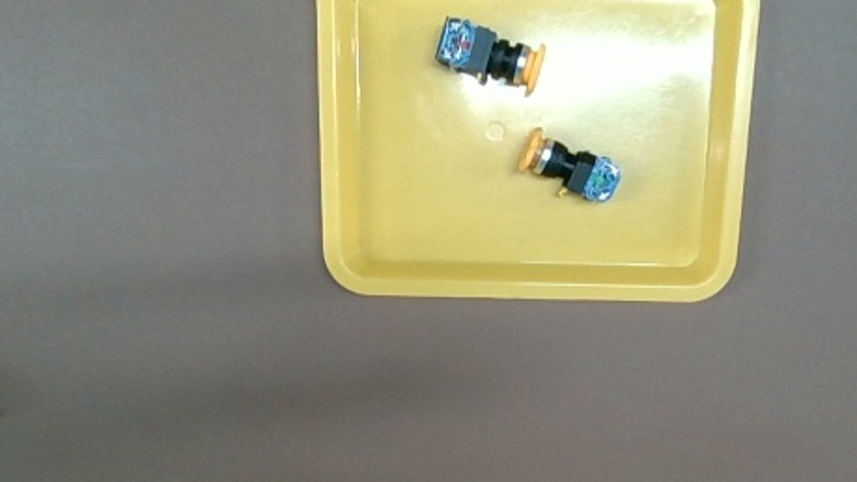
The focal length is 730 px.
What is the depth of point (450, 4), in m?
0.563
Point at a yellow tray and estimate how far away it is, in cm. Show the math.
Location: (434, 212)
Edges: (322, 118), (748, 129)
Apparent size = sqrt((748 - 322)**2 + (129 - 118)**2) = 426 px
Real size ~ 33.1 cm
Depth = focal length * real size / apparent size = 730 * 33.1 / 426 = 56.7 cm
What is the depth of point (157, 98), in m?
0.583
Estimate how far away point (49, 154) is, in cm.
59.4
